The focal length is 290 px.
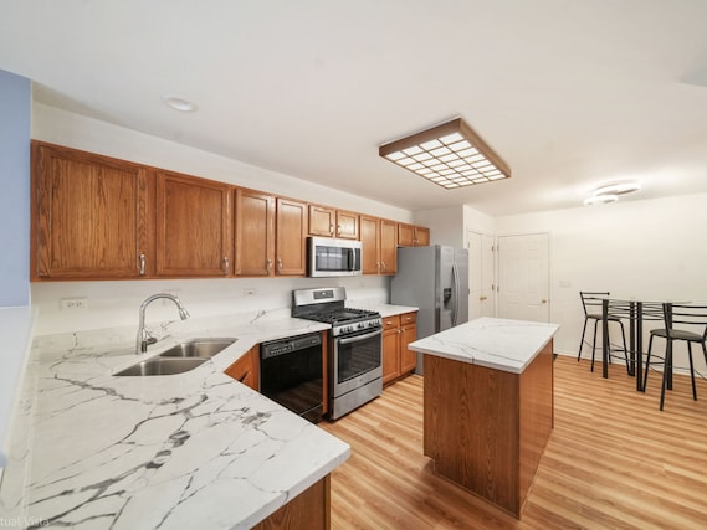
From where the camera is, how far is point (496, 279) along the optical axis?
5317 millimetres

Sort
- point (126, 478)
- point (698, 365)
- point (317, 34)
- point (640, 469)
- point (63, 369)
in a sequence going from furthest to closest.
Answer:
point (698, 365), point (640, 469), point (63, 369), point (317, 34), point (126, 478)

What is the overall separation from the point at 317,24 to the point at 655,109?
2077 mm

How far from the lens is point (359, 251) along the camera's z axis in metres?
3.42

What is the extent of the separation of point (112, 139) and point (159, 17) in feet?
4.16

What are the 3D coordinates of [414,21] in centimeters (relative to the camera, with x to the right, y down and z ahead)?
(25, -98, 117)

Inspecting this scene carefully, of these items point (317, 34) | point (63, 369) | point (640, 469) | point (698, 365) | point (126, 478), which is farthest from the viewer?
point (698, 365)

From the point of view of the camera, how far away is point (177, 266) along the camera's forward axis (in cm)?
209

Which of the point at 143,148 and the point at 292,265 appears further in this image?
the point at 292,265

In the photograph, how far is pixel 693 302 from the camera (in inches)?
143

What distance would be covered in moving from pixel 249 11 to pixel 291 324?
2212 mm

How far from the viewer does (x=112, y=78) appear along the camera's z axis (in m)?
1.57

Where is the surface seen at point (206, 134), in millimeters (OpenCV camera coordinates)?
(-1090, -974, 2191)

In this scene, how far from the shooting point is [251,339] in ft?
7.08

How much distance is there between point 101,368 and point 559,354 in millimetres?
5628

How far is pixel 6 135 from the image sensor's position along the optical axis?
1.56 m

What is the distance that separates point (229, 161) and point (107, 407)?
215cm

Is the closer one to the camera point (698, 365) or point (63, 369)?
point (63, 369)

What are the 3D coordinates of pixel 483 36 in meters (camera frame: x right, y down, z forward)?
(0.56, -0.98, 1.23)

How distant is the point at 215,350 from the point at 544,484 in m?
2.42

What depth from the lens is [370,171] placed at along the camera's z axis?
2962mm

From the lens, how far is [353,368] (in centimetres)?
287

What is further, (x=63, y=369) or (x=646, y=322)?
(x=646, y=322)
